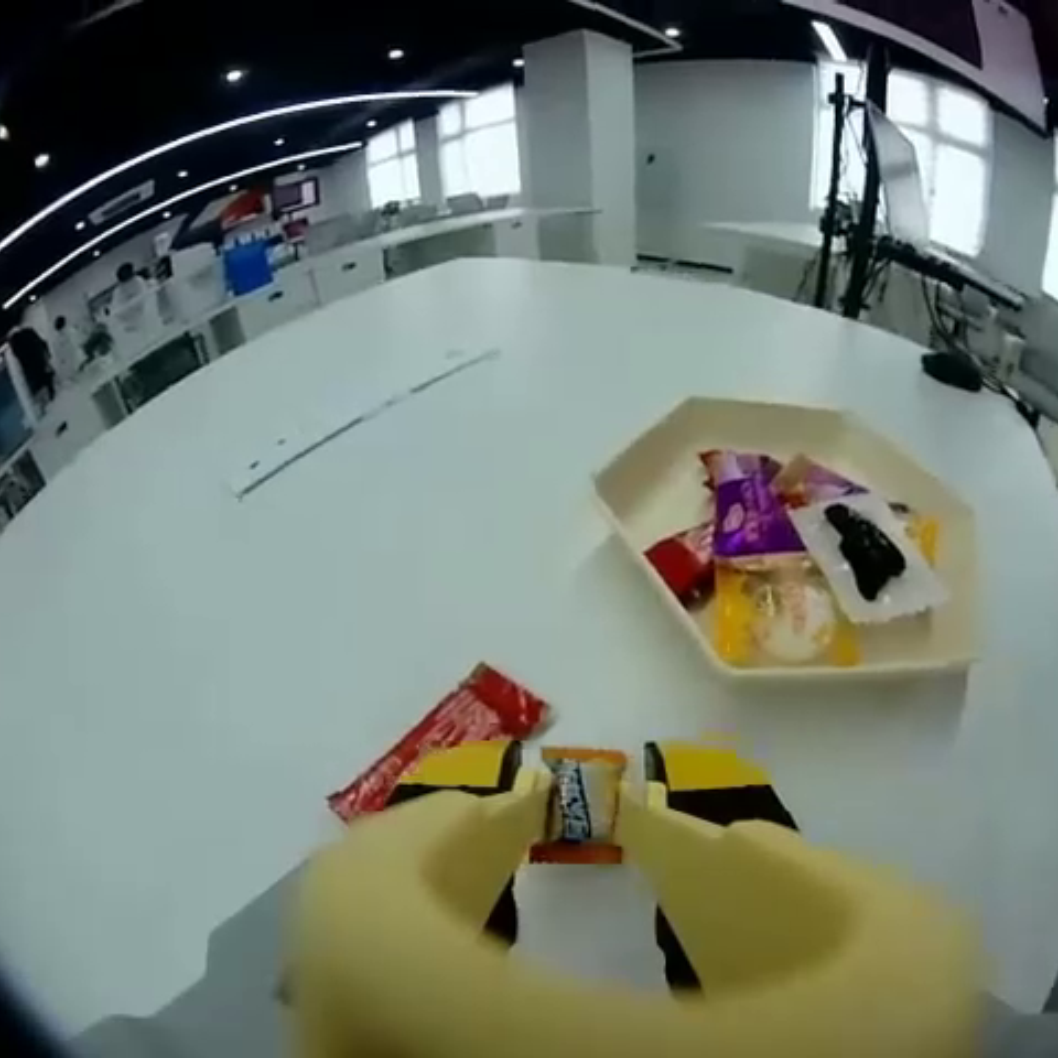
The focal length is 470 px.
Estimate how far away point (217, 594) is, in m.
0.215
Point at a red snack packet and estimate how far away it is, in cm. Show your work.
Pixel: (679, 556)
Endpoints: (675, 533), (707, 596)
Span in the image = √((707 − 675)² + (596 − 533)²) = 71 px
True span ≈ 3.2 cm
Distance = focal length × true span ÷ span in the image = 470 × 3.2 ÷ 71 = 21.2 cm
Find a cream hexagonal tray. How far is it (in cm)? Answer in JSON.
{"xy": [651, 490], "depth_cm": 24.8}
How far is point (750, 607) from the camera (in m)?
0.169
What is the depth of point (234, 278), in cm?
145.8
